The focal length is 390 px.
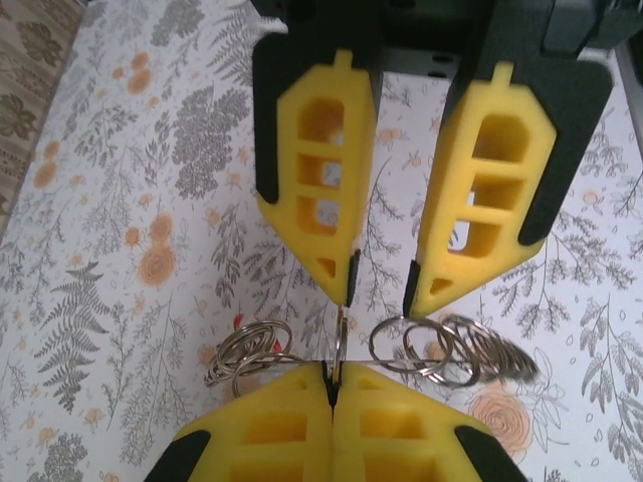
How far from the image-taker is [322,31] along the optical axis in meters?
0.081

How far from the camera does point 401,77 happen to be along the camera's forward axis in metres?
0.384

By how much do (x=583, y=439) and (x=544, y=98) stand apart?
0.829ft

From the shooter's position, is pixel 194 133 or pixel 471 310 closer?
pixel 471 310

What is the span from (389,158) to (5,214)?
21.15 inches

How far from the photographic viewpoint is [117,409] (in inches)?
14.31

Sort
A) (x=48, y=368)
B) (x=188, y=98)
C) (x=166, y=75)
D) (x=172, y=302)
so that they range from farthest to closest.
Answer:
(x=166, y=75)
(x=188, y=98)
(x=48, y=368)
(x=172, y=302)

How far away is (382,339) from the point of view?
0.997 ft

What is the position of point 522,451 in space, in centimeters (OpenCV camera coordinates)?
(12.8, 13.5, 25.0)

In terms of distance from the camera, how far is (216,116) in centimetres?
45.4

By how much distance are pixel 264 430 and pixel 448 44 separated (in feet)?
0.350

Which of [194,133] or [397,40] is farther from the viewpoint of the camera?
[194,133]

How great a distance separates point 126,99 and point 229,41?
0.165 m

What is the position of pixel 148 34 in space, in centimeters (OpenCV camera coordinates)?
(-25.7, -30.2, 56.4)

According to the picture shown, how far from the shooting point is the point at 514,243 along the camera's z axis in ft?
0.297

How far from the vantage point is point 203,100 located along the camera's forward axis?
1.549 ft

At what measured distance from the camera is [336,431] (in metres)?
0.063
